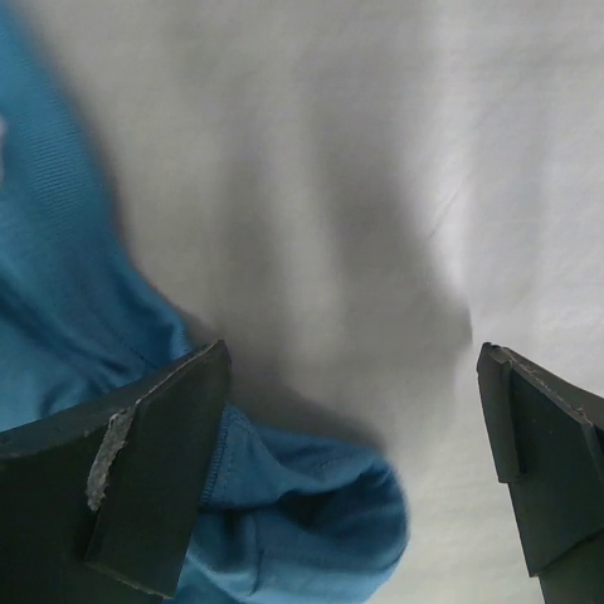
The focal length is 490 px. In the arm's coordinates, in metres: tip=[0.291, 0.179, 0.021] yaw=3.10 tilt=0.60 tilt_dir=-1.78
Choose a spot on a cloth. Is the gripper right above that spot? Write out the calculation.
Cloth: pixel (61, 324)
Going straight down, the gripper lands at: (348, 348)
Offset right in the picture ≈ -0.080 m
Offset up in the picture ≈ 0.016 m
Picture right, in the arm's axes = (cos(yaw), sin(yaw)) = (cos(3.10), sin(3.10)) = (-0.999, 0.042)
Picture up, in the arm's axes = (-sin(yaw), cos(yaw)) = (-0.042, -0.999)
Move = offset right * picture right + offset up * picture up = -0.080 * (-0.999, 0.042) + 0.016 * (-0.042, -0.999) = (0.079, -0.019) m
New position = tip + move = (0.291, 0.179) + (0.079, -0.019) = (0.370, 0.160) m
Length of the move = sqrt(0.079^2 + (-0.019)^2) = 0.081 m
Lined up (within 0.02 m)? 0.081 >= 0.02, so no
